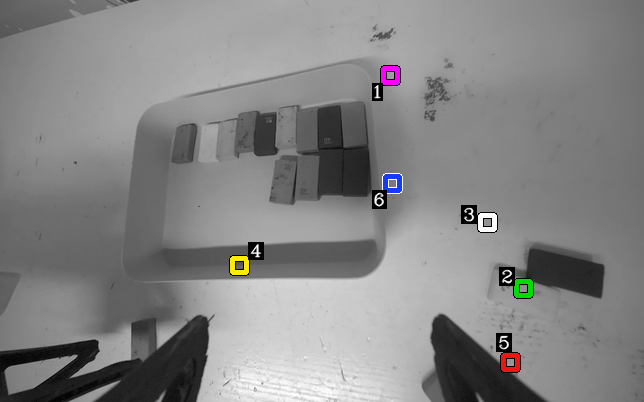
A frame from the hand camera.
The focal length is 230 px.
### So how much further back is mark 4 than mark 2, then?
about 6.6 centimeters

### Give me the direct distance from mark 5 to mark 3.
about 10.8 centimeters

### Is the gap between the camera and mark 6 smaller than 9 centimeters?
no

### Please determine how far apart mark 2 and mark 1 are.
about 22.5 centimeters

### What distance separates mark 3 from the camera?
about 20.6 centimeters

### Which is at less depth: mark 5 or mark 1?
mark 5

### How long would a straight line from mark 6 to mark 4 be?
about 18.4 centimeters

